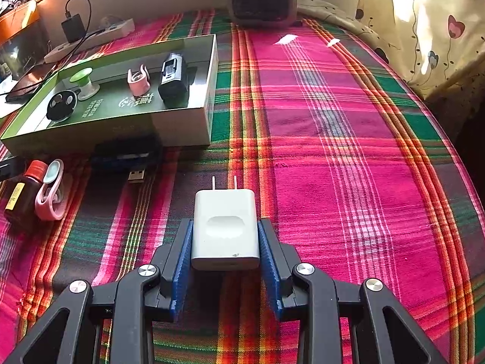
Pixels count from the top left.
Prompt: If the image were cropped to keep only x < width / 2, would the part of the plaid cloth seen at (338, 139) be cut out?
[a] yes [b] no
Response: a

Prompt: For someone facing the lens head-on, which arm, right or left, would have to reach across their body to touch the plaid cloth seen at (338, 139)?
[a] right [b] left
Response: a

